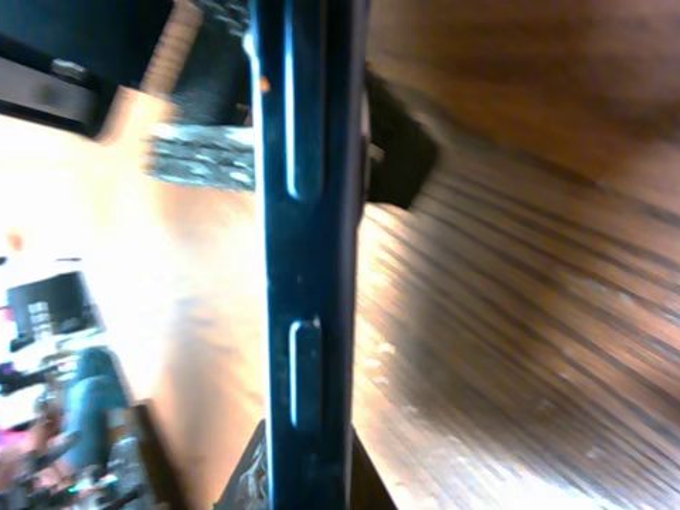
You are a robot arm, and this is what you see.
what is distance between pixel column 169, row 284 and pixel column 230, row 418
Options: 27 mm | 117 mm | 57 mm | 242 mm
117 mm
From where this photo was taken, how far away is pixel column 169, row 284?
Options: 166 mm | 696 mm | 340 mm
340 mm
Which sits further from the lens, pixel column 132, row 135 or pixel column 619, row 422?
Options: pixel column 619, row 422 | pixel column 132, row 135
pixel column 132, row 135
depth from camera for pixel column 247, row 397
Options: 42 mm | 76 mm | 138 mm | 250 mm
250 mm
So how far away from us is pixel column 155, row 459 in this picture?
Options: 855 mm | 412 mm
412 mm
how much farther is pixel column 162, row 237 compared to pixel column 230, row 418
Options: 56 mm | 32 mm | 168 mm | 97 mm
56 mm
